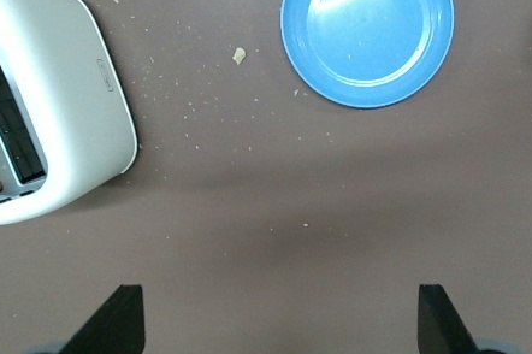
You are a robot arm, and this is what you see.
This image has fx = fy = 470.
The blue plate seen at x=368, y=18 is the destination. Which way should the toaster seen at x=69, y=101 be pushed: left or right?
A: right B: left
A: right
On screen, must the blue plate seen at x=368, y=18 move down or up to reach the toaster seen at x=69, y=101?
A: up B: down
B: down
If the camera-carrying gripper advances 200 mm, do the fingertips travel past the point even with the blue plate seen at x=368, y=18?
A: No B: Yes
A: No
